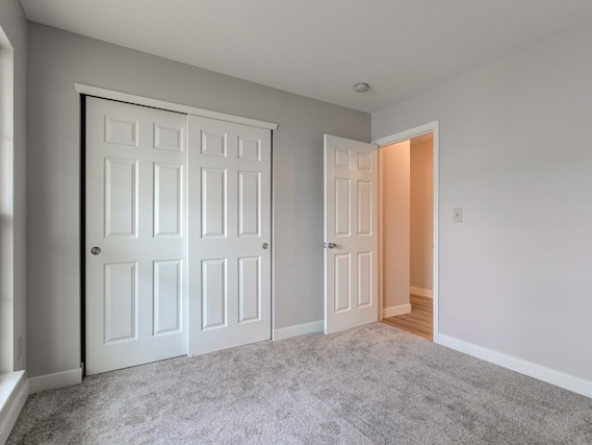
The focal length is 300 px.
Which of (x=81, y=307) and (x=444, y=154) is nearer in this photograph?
(x=81, y=307)

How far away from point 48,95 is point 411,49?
2613 mm

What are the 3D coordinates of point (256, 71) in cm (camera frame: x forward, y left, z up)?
(267, 34, 133)

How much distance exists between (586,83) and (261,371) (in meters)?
3.02

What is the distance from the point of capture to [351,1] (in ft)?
5.91

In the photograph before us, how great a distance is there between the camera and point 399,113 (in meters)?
3.26

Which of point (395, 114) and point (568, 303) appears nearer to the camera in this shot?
point (568, 303)

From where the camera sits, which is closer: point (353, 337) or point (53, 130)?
point (53, 130)

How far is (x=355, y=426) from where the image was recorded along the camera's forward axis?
164cm

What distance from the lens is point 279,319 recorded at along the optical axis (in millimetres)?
2984

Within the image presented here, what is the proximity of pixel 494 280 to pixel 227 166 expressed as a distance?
8.13 feet

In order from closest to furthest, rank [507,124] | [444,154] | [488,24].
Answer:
[488,24]
[507,124]
[444,154]

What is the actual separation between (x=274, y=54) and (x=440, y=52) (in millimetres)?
1300

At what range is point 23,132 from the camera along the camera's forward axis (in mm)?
1992

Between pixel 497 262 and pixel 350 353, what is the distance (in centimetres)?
144

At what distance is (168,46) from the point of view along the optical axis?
91.7 inches

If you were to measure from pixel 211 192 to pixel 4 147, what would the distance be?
1.29m

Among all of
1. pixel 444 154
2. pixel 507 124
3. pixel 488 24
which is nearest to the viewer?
pixel 488 24

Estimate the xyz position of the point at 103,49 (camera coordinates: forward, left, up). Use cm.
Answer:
(229, 142, 128)

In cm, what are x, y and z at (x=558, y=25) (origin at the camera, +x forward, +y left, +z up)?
(197, -176, 132)

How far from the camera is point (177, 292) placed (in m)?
2.56

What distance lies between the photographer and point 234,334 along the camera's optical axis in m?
2.76

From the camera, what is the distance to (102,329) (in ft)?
7.50
